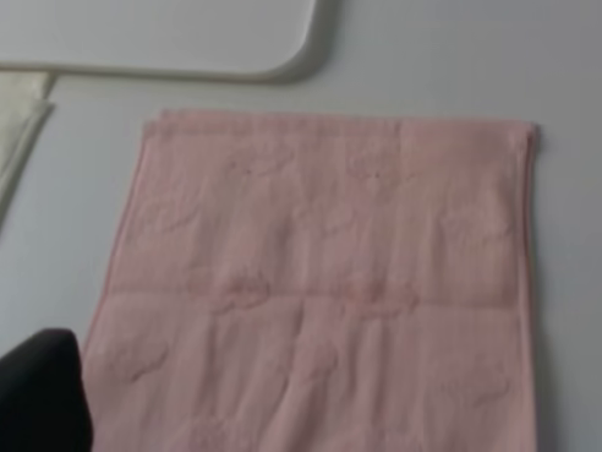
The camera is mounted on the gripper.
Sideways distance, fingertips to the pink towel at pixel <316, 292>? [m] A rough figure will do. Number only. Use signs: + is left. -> 0.02
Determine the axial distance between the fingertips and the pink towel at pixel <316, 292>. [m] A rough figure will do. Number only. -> 0.25
